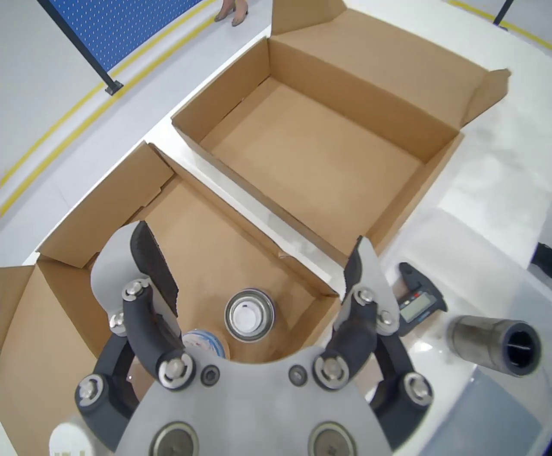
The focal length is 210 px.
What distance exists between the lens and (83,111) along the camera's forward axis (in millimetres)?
1621

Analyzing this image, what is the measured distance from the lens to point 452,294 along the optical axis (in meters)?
0.244

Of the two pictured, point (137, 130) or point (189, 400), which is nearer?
point (189, 400)

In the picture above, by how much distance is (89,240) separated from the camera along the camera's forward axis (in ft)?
0.944

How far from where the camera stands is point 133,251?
0.093m

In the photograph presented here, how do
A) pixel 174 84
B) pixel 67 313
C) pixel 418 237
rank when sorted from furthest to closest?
pixel 174 84
pixel 418 237
pixel 67 313

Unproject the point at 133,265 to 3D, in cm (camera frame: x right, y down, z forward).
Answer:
(-5.7, 1.6, 9.1)

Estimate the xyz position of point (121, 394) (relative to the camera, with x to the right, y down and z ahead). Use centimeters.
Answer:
(-4.9, 5.8, 6.8)

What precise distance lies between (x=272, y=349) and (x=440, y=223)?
0.279 m

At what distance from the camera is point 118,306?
0.292 feet

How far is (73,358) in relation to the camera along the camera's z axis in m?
0.217

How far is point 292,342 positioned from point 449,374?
0.616ft

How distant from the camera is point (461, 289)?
0.799ft

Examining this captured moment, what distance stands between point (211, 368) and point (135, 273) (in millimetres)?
56

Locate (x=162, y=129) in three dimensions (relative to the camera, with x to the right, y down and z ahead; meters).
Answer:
(-0.181, -0.184, 0.371)

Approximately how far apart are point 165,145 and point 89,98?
2.034 meters

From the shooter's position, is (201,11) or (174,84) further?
(201,11)

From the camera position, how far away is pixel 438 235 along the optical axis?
0.266 m

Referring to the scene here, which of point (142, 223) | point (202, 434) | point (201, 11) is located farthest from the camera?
point (201, 11)

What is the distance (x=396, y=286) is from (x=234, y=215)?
222 mm

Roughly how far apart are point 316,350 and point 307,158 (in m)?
0.300

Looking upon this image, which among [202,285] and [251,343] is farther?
[202,285]

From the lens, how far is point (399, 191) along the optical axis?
0.287 meters
